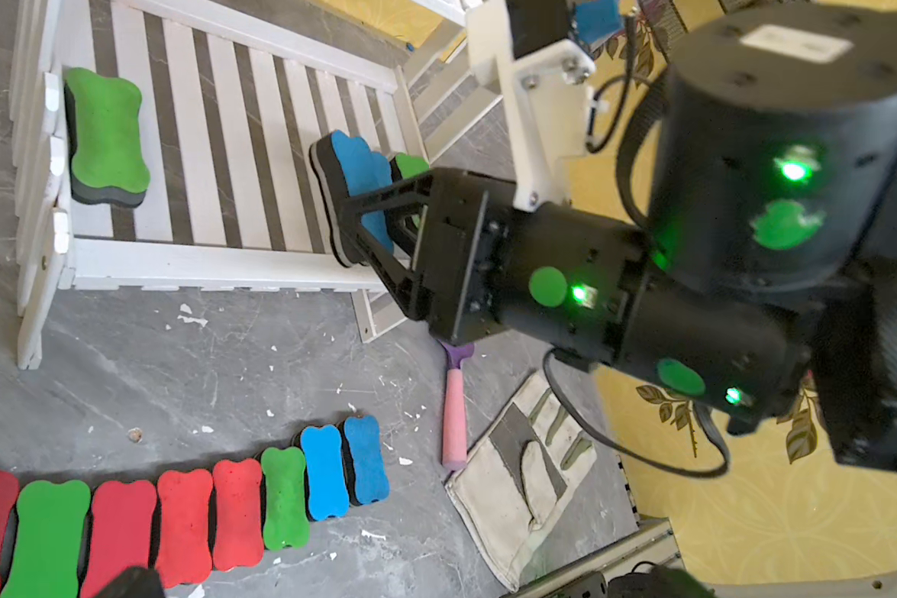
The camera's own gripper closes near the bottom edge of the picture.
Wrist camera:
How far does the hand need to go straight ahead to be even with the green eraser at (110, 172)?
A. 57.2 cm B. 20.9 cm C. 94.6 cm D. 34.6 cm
B. 20.9 cm
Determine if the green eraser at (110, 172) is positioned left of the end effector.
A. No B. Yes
B. Yes
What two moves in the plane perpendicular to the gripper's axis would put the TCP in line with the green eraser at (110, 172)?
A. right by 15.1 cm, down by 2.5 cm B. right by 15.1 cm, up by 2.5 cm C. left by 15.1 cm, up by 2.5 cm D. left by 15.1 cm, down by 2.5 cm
C. left by 15.1 cm, up by 2.5 cm
